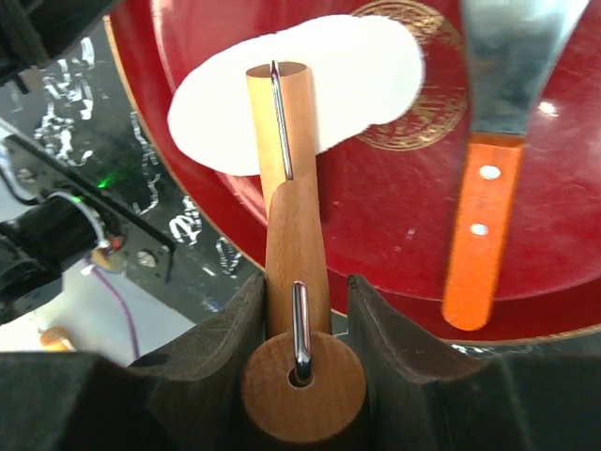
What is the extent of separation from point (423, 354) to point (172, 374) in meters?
0.044

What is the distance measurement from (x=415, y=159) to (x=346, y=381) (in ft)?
0.469

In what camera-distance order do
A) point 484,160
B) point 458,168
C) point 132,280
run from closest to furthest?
point 484,160
point 458,168
point 132,280

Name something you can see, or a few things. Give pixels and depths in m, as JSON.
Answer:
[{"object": "rolling pin", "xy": [295, 226], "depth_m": 0.166}, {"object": "scraper", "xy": [480, 236], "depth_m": 0.193}, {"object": "dough", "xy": [358, 76], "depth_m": 0.191}]

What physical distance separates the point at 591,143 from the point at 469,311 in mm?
103

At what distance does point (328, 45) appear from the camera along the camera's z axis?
0.190 metres

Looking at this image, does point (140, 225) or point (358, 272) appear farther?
point (140, 225)

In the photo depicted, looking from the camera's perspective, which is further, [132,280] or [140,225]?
[132,280]

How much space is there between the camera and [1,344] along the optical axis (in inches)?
26.24

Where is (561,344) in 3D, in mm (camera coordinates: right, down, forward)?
(154, 70, 232)

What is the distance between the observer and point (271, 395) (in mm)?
88

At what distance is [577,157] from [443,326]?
0.121 m

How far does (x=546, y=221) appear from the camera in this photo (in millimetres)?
191

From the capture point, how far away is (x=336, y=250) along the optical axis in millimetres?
272

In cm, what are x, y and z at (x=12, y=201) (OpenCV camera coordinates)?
(-32.4, -2.7, 46.7)

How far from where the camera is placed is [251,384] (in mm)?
89

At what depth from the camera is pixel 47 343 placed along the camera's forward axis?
0.697 meters

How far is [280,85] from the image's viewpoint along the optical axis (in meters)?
0.185
